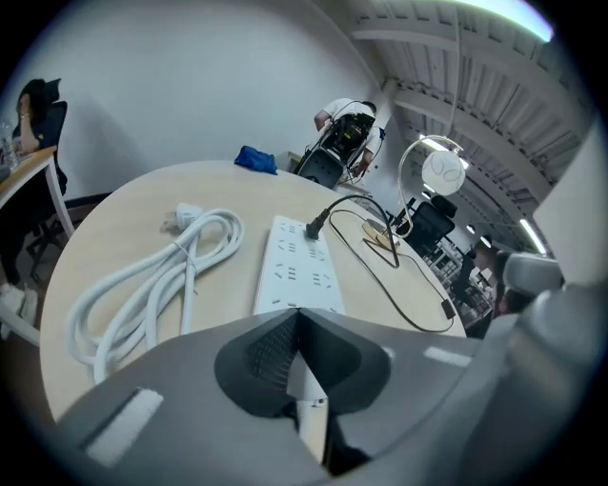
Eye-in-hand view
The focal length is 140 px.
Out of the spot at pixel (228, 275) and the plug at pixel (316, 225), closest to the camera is the spot at pixel (228, 275).
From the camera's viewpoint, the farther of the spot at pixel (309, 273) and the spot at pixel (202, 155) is the spot at pixel (202, 155).
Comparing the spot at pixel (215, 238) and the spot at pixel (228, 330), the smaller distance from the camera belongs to the spot at pixel (228, 330).
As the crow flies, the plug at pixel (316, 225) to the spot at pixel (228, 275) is 0.131m.
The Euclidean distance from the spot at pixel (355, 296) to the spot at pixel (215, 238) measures 0.191m.
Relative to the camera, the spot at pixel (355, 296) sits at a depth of 0.183m.
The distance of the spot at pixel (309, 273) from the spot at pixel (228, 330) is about 0.101m.
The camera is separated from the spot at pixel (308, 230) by 0.202m.
